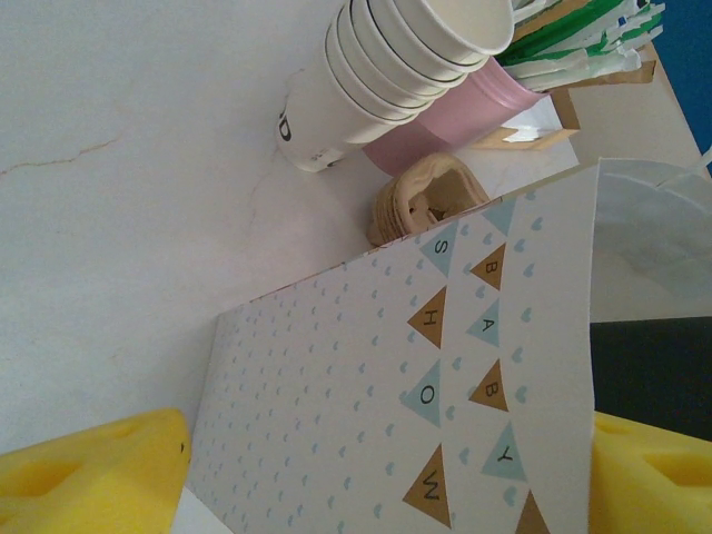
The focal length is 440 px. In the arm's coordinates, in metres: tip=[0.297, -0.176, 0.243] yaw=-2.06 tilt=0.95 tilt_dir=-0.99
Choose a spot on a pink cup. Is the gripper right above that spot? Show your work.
Pink cup: pixel (491, 97)
Where the gripper would land: (163, 427)
Error right in the picture ≈ 0.179 m
Error up in the picture ≈ 0.235 m
Picture right, in the arm's axes = (cos(yaw), sin(yaw)) = (cos(-2.06), sin(-2.06)) = (-0.470, -0.883)
Picture up, in the arm's axes = (-sin(yaw), cos(yaw)) = (0.883, -0.470)
Move = error right * picture right + error up * picture up = 0.179 * (-0.470, -0.883) + 0.235 * (0.883, -0.470) = (0.123, -0.269) m
Goal = tip + move = (0.297, -0.176) + (0.123, -0.269) = (0.420, -0.445) m
Length of the move = sqrt(0.123^2 + (-0.269)^2) = 0.296 m
Lined up (within 0.02 m)? 0.296 >= 0.02, so no
